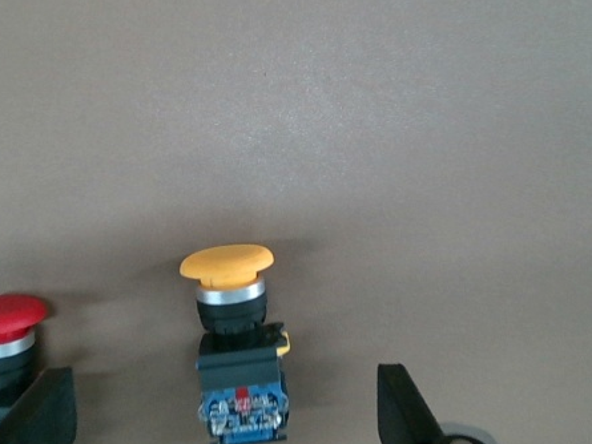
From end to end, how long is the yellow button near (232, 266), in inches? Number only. 1.4
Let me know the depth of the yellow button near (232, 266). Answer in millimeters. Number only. 217
